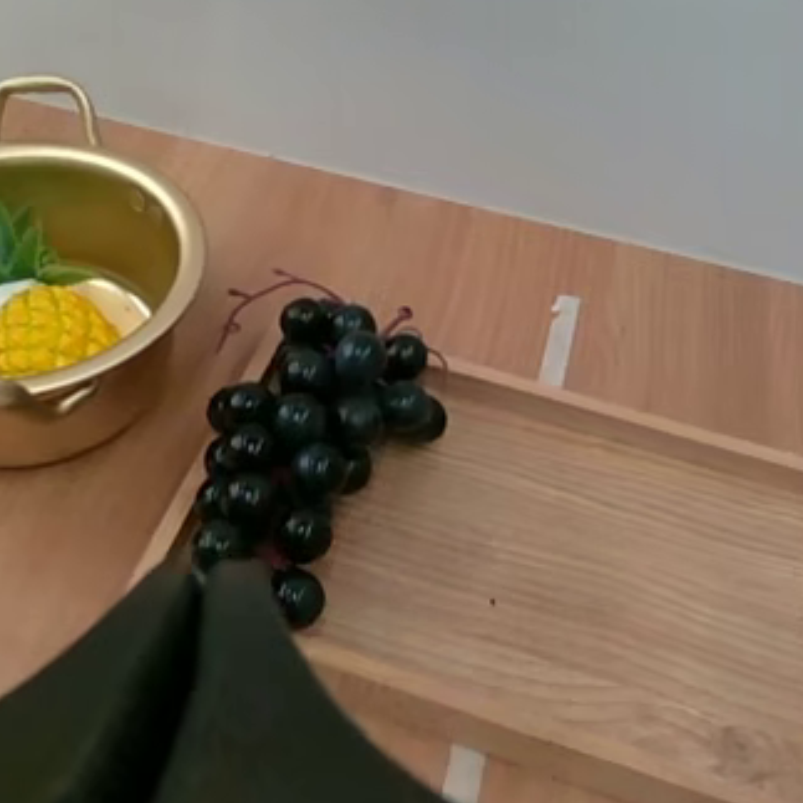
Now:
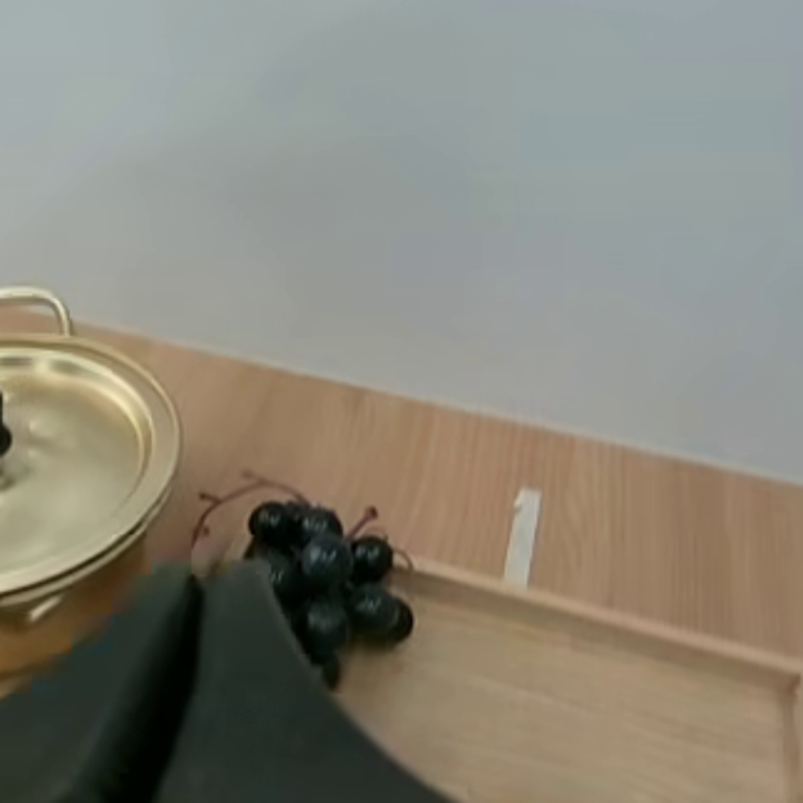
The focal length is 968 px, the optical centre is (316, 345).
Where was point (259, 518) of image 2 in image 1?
[291, 315]
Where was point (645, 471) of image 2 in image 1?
[688, 278]
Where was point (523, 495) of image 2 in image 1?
[561, 300]
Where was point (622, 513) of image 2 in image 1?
[663, 320]
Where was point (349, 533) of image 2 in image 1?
[383, 331]
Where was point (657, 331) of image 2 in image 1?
[714, 129]
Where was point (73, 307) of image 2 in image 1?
[94, 99]
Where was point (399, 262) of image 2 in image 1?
[440, 51]
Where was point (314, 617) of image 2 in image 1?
[346, 412]
